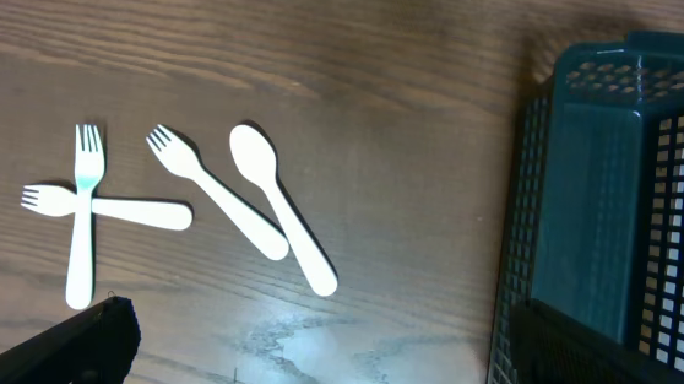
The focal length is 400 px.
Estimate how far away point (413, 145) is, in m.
0.341
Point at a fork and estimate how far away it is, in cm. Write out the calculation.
Position in the image: (175, 153)
Edge pixels: (152, 132), (283, 256)
Size in the image = √((283 − 152)² + (256 − 132)²) = 180 px
Physical size ≈ 16.1 cm
Distance = focal length × physical size ÷ size in the image = 400 × 16.1 ÷ 180 = 35.8 cm
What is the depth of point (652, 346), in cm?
29.7
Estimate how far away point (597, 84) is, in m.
0.293
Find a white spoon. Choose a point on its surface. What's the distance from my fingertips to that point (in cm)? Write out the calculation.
Where the fingertips would meet: at (312, 319), depth ≈ 9.5 cm
White spoon: at (253, 151), depth ≈ 34.3 cm
Forward = object depth − fingertip depth = 34.3 − 9.5 = 24.8 cm
Right of the fingertips ≈ -5.4 cm
Down from the fingertips ≈ -5.7 cm
Straight-line distance = √(forward² + right² + down²) = √(24.8² + (-5.4)² + (-5.7)²) = 26.0 cm
